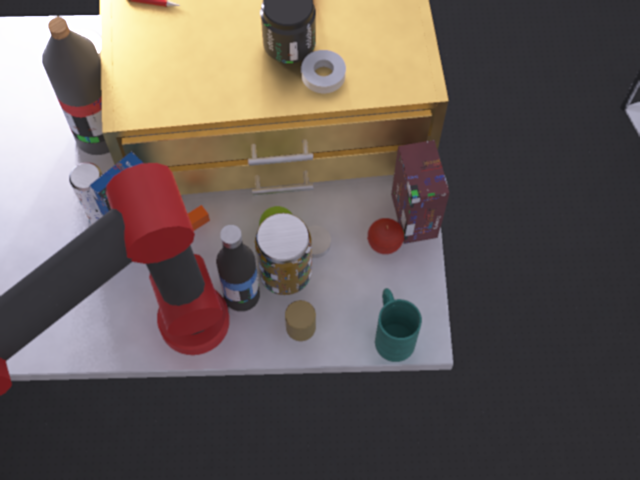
Question: Is distance camera to the mug at column 397, row 325 smaller than 4 meters? Answer yes or no.
Answer: yes

Question: Is distance camera to the block at column 198, row 217 smaller than 0.65 meters? Answer yes or no.
Answer: no

Question: Is distance camera to the box at column 419, row 191 smaller than 2 meters? Answer yes or no.
Answer: yes

Question: Is distance camera to point column 361, row 29 smaller than 1 meter? Answer yes or no.
Answer: no

Question: Is distance camera to the bottle at column 76, row 83 smaller than 0.6 meters? Answer yes or no.
Answer: no

